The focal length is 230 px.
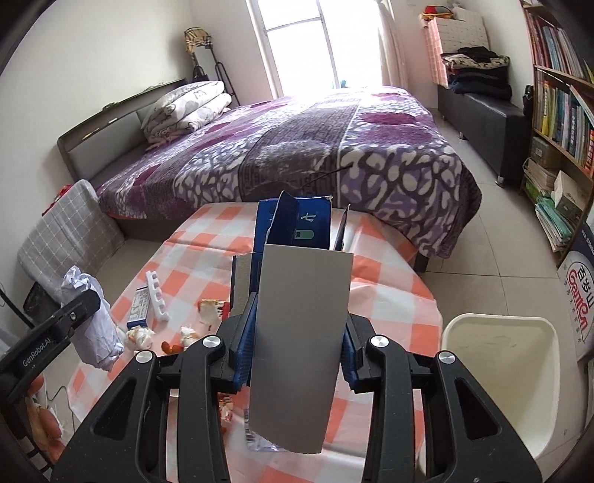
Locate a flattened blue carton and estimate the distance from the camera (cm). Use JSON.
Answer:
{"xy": [302, 298], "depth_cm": 8.9}

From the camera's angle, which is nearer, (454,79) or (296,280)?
(296,280)

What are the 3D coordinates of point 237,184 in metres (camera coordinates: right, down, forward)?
(-0.158, -0.152, 0.577)

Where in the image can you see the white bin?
(502,379)

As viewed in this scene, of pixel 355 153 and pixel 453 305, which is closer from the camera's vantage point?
pixel 355 153

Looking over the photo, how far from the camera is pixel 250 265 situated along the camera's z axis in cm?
14.4

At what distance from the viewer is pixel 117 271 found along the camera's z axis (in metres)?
0.965

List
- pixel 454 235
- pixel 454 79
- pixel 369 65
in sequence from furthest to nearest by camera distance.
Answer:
pixel 369 65
pixel 454 79
pixel 454 235

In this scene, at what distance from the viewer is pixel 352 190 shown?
0.469 metres

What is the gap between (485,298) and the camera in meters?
0.471

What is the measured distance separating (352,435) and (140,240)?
1376 millimetres

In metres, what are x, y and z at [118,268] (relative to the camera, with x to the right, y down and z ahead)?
(-0.995, 0.142, 0.985)

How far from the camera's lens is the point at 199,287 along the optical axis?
0.382m

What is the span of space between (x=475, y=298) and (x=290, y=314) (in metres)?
0.650

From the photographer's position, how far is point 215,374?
0.063m

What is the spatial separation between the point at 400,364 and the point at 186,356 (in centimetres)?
7.2

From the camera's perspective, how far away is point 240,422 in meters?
0.204

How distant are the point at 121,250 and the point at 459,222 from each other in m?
1.605

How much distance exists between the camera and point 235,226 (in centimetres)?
49.1
